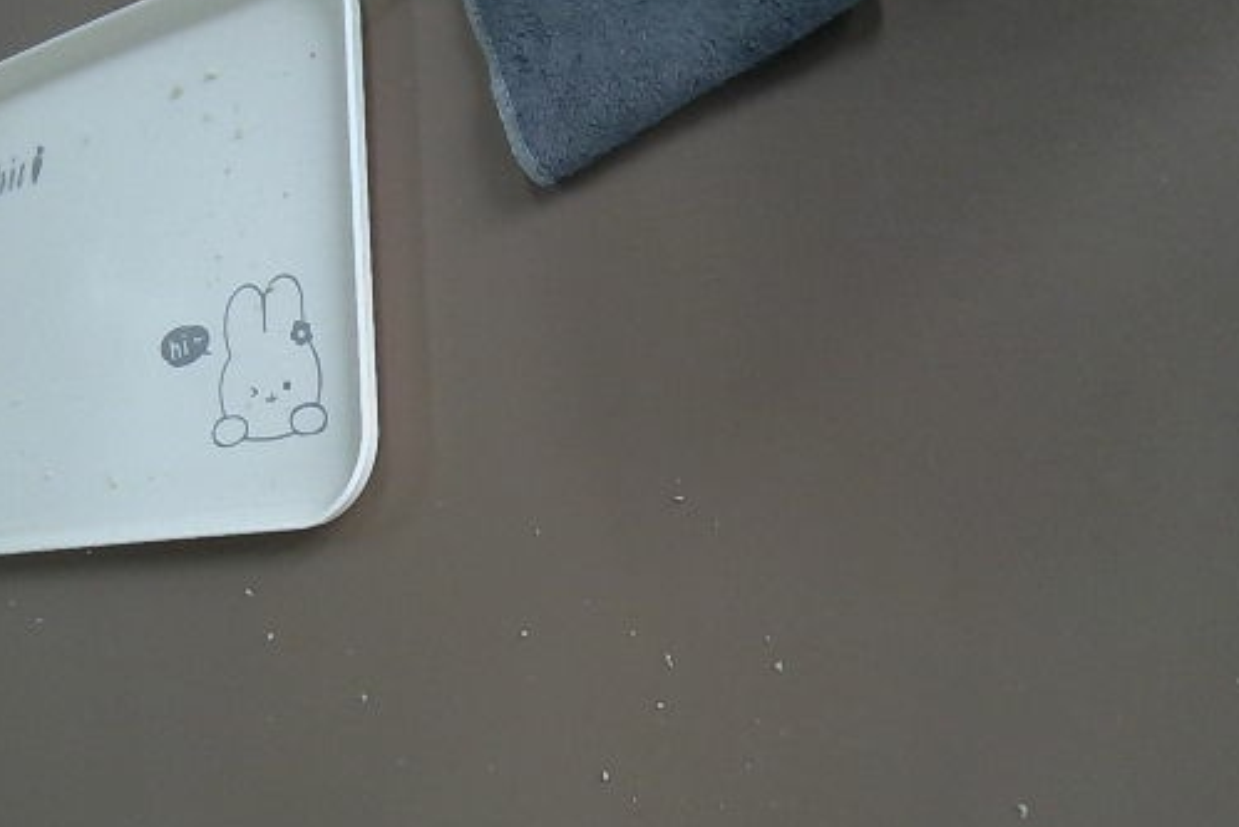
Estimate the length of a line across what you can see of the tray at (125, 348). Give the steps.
True span ≈ 22.5 cm
Edge pixels: (108, 16), (131, 540)
Span in pixels = sqrt((131 - 108)^2 + (540 - 16)^2) = 525 px
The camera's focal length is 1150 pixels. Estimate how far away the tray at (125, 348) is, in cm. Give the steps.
Distance = focal length * true span / span in pixels = 1150 * 22.5 / 525 = 49.3 cm
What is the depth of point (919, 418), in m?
0.322
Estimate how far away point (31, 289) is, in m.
0.520
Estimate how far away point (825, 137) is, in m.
0.338
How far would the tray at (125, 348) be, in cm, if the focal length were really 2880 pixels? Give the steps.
Distance = focal length * true span / span in pixels = 2880 * 22.5 / 525 = 123.4 cm
